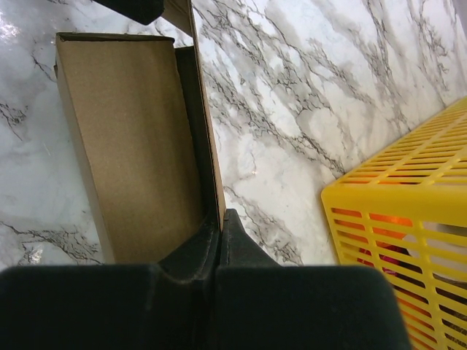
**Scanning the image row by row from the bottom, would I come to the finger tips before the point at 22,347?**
no

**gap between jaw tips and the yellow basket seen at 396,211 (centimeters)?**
about 15.9 centimeters

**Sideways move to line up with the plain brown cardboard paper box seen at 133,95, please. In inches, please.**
1.6 inches left

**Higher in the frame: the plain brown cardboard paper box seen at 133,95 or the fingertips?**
the plain brown cardboard paper box seen at 133,95

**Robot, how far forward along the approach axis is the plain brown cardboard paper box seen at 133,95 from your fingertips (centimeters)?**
about 3.0 centimeters

